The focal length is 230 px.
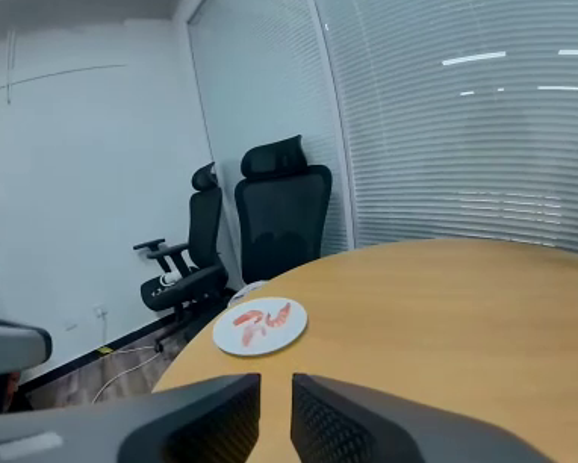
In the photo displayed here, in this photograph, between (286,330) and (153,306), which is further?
(153,306)

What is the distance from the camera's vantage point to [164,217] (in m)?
1.594

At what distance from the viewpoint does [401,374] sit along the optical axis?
214 mm

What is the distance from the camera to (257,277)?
3.654 ft

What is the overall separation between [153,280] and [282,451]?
1587 millimetres

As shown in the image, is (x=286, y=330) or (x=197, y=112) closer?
(x=286, y=330)

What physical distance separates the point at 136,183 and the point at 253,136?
0.938 m

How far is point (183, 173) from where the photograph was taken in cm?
165.9

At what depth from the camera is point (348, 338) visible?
292 mm

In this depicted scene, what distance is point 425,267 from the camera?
0.468 m

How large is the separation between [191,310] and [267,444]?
60.81 inches

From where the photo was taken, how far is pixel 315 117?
936 millimetres

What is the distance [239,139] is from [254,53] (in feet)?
1.606

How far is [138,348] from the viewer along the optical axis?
134.7 cm

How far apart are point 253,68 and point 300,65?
0.329m

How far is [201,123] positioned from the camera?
159.1 centimetres

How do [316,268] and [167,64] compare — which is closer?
[316,268]

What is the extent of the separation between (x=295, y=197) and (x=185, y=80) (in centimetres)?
149.6

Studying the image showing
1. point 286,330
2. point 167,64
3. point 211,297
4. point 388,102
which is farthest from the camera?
point 167,64

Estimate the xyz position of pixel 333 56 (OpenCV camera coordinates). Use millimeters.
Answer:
(177, -685, 790)

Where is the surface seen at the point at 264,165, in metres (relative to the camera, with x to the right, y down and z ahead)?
(-0.115, -0.311, 1.059)

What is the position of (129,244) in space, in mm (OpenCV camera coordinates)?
(-1159, 68, 1444)

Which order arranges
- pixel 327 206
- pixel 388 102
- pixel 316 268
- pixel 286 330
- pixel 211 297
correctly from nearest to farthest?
pixel 286 330, pixel 316 268, pixel 388 102, pixel 327 206, pixel 211 297
